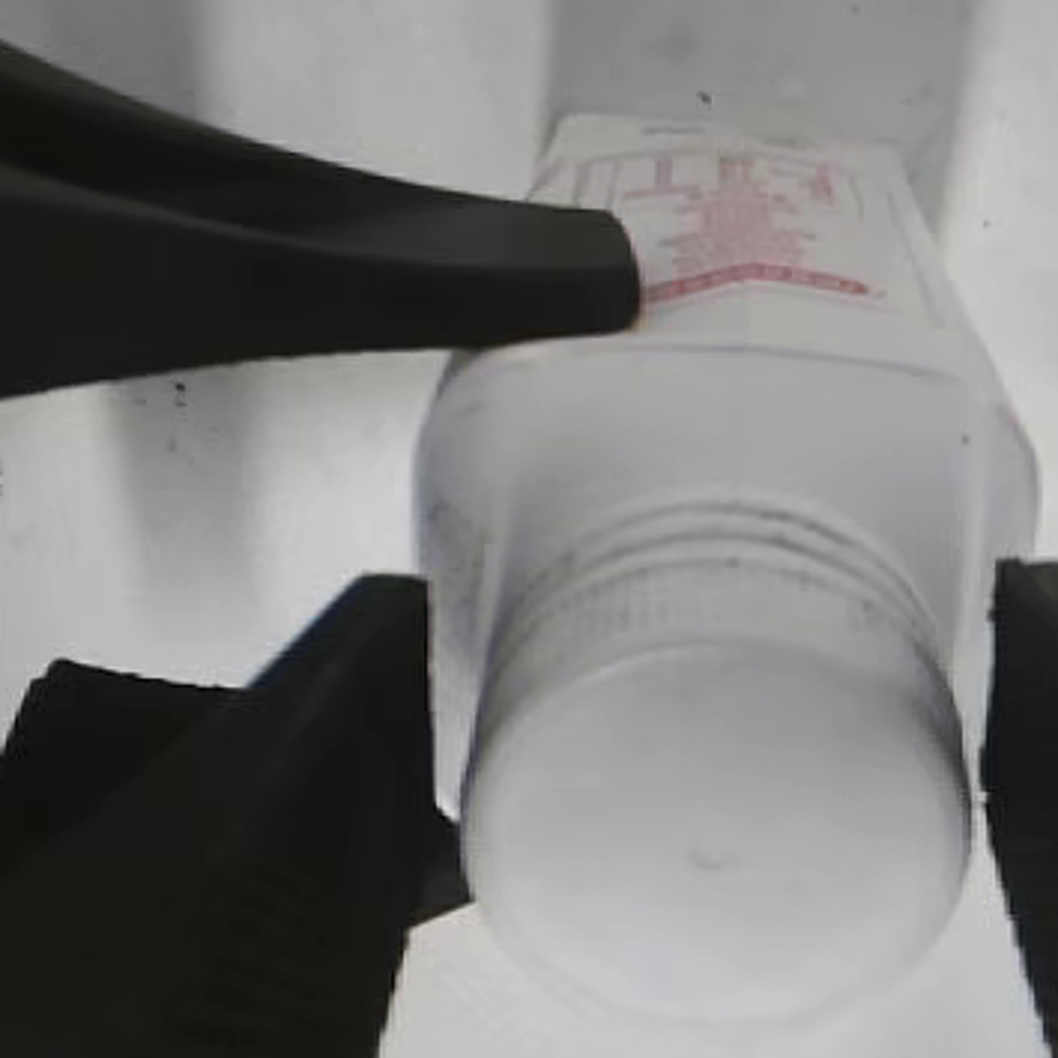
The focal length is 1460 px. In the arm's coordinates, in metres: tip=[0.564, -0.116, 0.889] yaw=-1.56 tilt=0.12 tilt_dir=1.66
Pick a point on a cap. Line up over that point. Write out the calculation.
Cap: at (715, 829)
Where the gripper would land: (713, 678)
Gap right in the picture ~ 0.001 m
Gap up in the picture ~ -0.001 m
Picture right, in the arm's axes = (cos(yaw), sin(yaw)) = (cos(-1.56), sin(-1.56)) = (0.011, -1.000)
Picture up, in the arm's axes = (-sin(yaw), cos(yaw)) = (1.000, 0.011)
Move = gap right * picture right + gap up * picture up = 0.001 * (0.011, -1.000) + (-0.001) * (1.000, 0.011) = (-0.001, -0.001) m
Goal = tip + move = (0.564, -0.116) + (-0.001, -0.001) = (0.563, -0.117) m
Length of the move = sqrt((-0.001)**2 + (-0.001)**2) = 0.001 m
Lined up before moving (within 0.02 m)? 0.001 < 0.02, so yes
